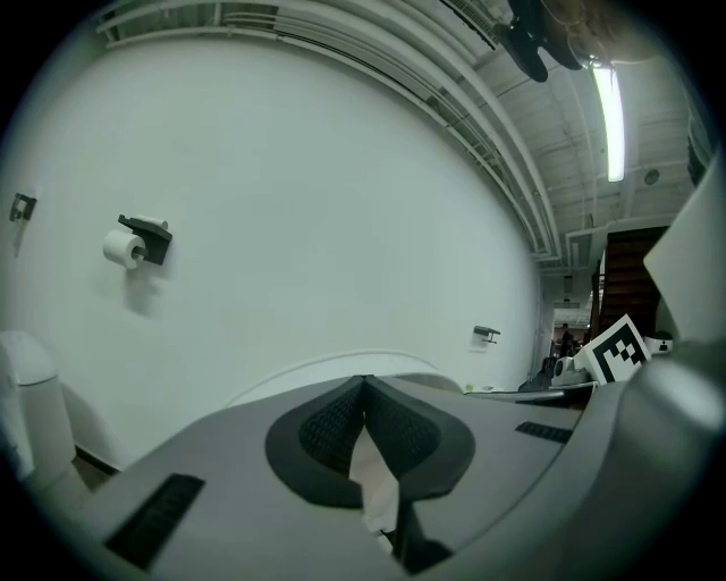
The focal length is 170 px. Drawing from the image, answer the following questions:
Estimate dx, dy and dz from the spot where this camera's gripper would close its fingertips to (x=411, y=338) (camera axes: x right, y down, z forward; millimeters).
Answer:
(225, 165, 647)

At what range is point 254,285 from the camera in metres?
0.476

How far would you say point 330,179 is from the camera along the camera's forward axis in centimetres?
59.6

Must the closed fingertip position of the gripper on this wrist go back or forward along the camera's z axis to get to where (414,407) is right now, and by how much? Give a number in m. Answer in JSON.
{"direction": "back", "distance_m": 0.045}

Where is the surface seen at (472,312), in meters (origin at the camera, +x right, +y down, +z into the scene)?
(0.747, 0.144, 1.026)

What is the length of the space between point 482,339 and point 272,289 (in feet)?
4.545

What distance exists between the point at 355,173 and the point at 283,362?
78.1cm

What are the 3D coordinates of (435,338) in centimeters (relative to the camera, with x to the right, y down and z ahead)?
(38.7, 24.8, 83.7)

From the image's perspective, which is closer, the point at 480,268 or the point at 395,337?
the point at 395,337

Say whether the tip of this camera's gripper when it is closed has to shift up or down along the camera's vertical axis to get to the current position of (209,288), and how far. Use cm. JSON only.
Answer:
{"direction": "up", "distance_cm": 6.0}

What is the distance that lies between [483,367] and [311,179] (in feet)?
5.412

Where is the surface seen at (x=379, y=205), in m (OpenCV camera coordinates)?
(0.082, -0.368, 0.697)

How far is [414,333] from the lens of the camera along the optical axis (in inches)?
30.17

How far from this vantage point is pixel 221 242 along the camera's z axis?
0.430 meters

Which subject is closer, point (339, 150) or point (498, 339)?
point (339, 150)

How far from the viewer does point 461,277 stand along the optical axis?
3.168 feet

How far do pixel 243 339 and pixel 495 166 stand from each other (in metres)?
2.303

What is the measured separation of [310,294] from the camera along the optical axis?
55.6cm

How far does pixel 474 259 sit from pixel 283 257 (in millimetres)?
1187

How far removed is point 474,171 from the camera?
4.010ft

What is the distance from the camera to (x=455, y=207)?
38.89 inches

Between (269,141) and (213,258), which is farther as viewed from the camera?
(269,141)

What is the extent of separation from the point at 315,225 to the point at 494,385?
6.399ft

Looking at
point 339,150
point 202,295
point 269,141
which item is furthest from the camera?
point 339,150

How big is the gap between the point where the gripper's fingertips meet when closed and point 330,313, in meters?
0.489

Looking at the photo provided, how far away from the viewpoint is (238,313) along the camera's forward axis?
17.76 inches

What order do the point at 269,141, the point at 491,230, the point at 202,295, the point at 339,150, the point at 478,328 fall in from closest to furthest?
the point at 202,295 → the point at 269,141 → the point at 339,150 → the point at 478,328 → the point at 491,230
